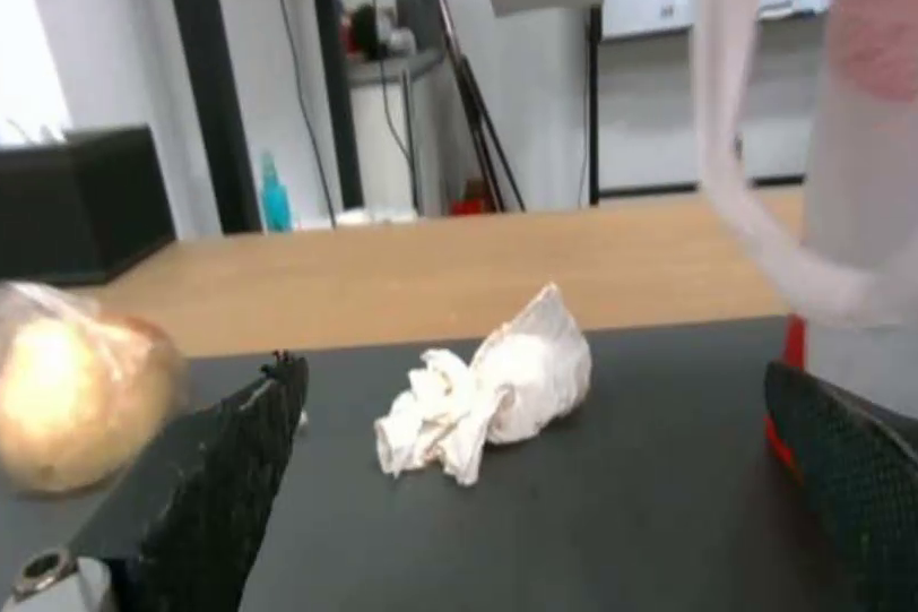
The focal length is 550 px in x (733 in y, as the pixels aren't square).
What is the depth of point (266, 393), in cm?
10.8
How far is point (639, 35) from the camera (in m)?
2.372
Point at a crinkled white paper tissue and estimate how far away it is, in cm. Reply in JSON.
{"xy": [527, 377], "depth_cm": 28.1}
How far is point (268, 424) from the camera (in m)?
0.108
